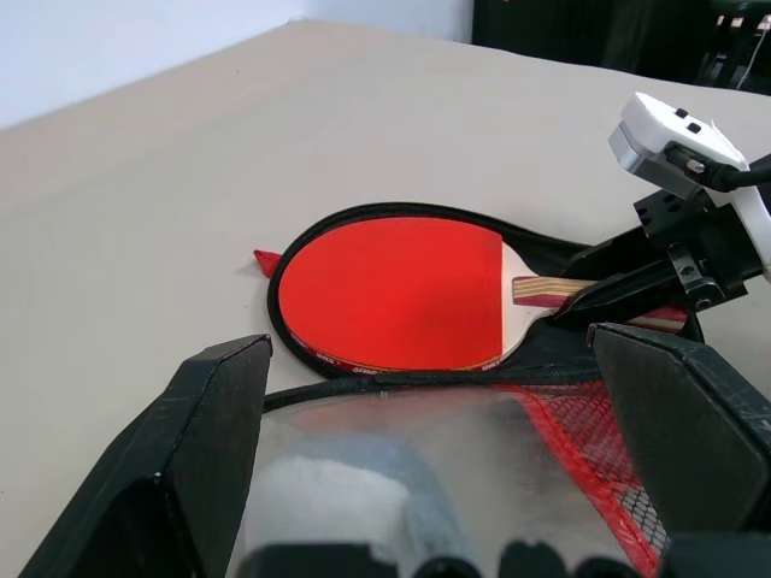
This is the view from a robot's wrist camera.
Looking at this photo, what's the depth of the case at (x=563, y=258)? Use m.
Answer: 0.325
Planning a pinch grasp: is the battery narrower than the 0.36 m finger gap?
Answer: Not found.
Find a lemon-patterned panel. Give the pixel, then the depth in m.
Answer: Not in the image.
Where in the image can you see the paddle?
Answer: (x=393, y=295)
